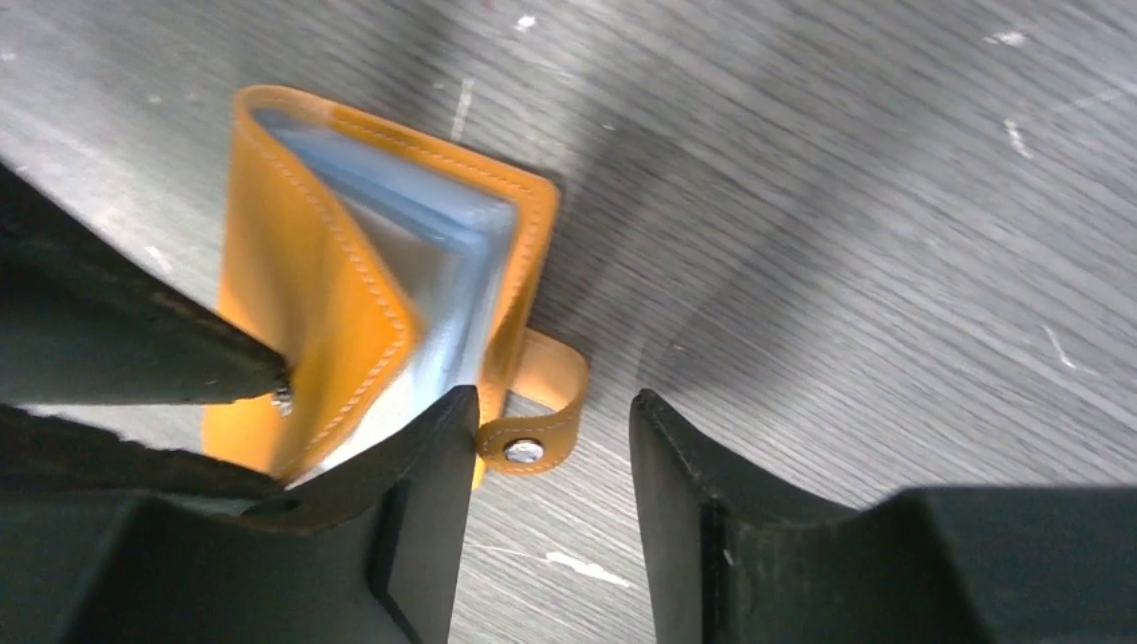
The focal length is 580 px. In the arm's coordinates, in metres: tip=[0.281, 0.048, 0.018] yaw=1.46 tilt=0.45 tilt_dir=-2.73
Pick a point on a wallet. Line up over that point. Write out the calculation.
Wallet: at (389, 228)
Where the gripper would land: (549, 399)
Error right in the image ≈ -0.032 m
Error up in the image ≈ 0.047 m
Image right, in the arm's axes = (cos(yaw), sin(yaw)) = (cos(1.46), sin(1.46)) = (0.111, 0.994)
Image up, in the arm's axes = (-sin(yaw), cos(yaw)) = (-0.994, 0.111)
Move = error right * image right + error up * image up = -0.032 * (0.111, 0.994) + 0.047 * (-0.994, 0.111) = (-0.050, -0.027) m
Goal = tip + move = (0.281, 0.048) + (-0.050, -0.027) = (0.231, 0.021) m
Length of the move = sqrt((-0.050)^2 + (-0.027)^2) = 0.057 m
Already lined up (within 0.02 m)? 0.057 >= 0.02, so no
